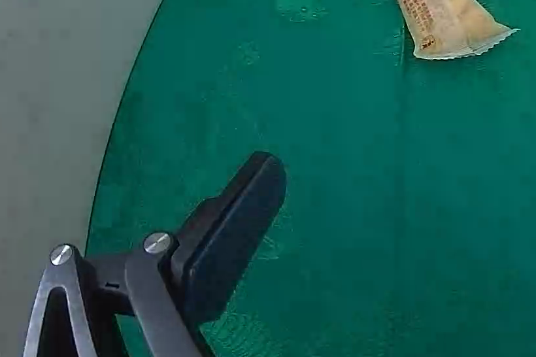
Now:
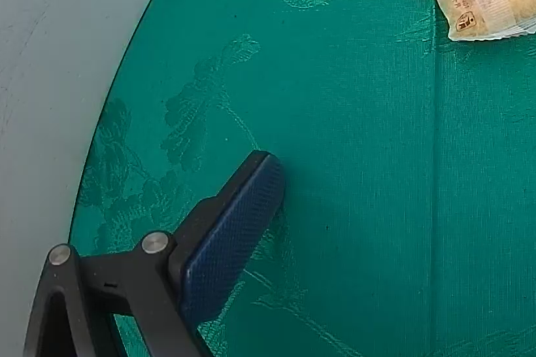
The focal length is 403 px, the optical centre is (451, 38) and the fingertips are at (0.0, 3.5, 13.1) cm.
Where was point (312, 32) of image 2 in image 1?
[304, 43]
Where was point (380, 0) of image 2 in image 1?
[360, 18]
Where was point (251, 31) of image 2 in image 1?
[252, 39]
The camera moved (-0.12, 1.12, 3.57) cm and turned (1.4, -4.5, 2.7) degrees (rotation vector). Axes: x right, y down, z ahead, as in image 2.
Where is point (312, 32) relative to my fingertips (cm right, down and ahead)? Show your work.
In image 1: (304, 43)
Lens distortion: small
Corrected for the turn = (304, 43) rotated by (-1.4, 4.5, -2.7) degrees = (339, 59)
Parallax in x = 339 - 312 = 27 px
Pixels from centre = 339 - 451 = -112 px
Depth = (focal length * move right - pixels from centre * move ahead) / parallax = (403 * (-0.12) - (-112) * 3.57) / 27 = (-48.36 - (-399.84)) / 27 = 351.48 / 27 = 13.0 cm
Right of the camera: about -4.7 cm
Down from the camera: about -0.2 cm
Offset = (right, down, depth) - fingertips = (-4.7, -0.2, 13.0) - (0.0, 3.5, 13.1) = (-4.7, -3.7, -0.1) cm
Between the fingers? no
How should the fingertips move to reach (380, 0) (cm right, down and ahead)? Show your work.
In image 1: (360, 18)
Lens distortion: small
Corrected for the turn = (360, 18) rotated by (-1.4, 4.5, -2.7) degrees = (392, 32)
Parallax in y = 32 - 0 = 32 px
Pixels from centre = 32 - 38 = -6 px
Depth = (focal length * move down - pixels from centre * move ahead) / parallax = (403 * 1.12 - (-6) * 3.57) / 32 = (451.36 - (-21.42)) / 32 = 472.78 / 32 = 14.8 cm
Right of the camera = (x - centre x) * depth / focal length = (380 - 451) * 14.8 / 403 = -2.6 cm
Down from the camera = (y - centre y) * depth / focal length = (0 - 38) * 14.8 / 403 = -1.4 cm
Offset = (right, down, depth) - fingertips = (-2.6, -1.4, 14.8) - (0.0, 3.5, 13.1) = (-2.6, -4.9, 1.7) cm
Between the fingers? no
